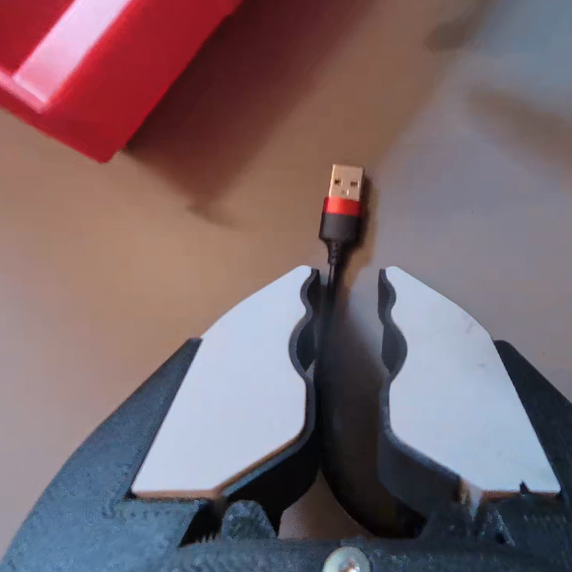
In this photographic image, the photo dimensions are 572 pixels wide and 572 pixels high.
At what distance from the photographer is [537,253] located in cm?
13.6

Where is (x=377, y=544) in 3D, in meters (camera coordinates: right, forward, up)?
(0.012, 0.050, -0.034)

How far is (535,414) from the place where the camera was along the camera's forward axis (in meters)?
0.068

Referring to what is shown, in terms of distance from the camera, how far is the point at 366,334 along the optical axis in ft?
0.473

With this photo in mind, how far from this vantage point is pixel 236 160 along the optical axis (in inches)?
6.27

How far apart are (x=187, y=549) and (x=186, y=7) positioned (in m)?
0.132

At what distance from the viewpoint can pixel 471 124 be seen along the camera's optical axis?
0.477 feet

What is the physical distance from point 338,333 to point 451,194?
0.222 feet

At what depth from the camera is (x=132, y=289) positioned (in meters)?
0.160

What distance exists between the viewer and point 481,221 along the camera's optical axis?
0.463ft

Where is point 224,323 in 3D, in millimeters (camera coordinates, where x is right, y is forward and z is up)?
(-14, 103, -10)

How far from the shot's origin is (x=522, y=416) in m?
0.068

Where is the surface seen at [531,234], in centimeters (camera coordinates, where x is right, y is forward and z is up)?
(9.2, 13.7, 1.9)

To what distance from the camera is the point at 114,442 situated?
75 millimetres
